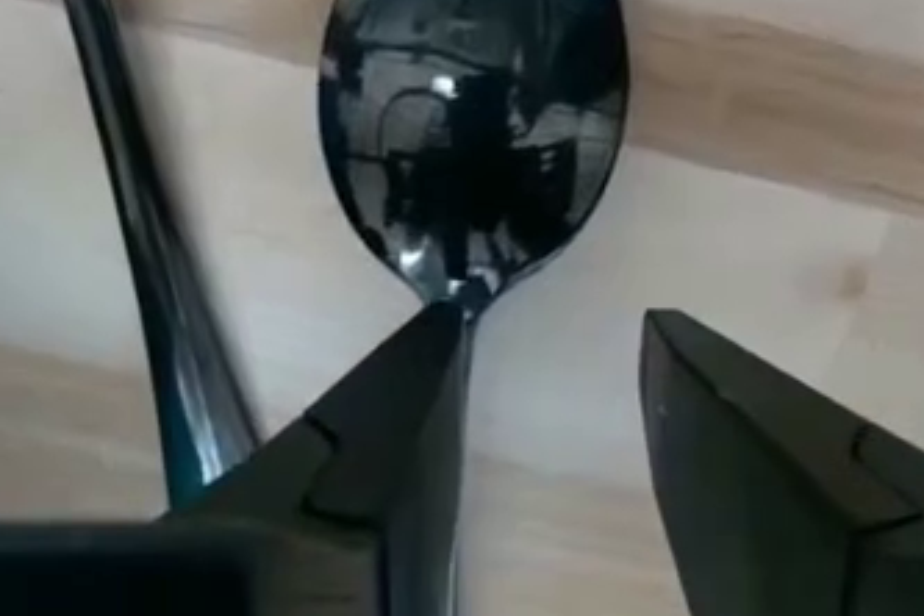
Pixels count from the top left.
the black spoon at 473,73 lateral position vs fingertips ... Left by 1.0 centimetres.
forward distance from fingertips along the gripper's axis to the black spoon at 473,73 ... 1.4 centimetres.
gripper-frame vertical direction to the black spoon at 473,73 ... Up.
